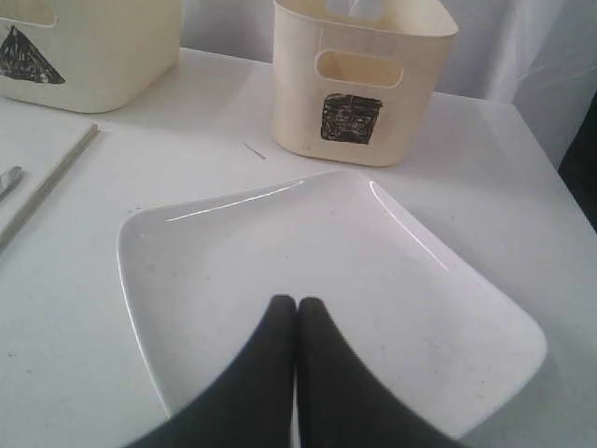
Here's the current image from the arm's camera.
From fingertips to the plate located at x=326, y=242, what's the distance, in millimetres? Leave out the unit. 261
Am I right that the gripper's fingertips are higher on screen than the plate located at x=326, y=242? no
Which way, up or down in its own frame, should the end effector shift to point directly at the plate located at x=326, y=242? down
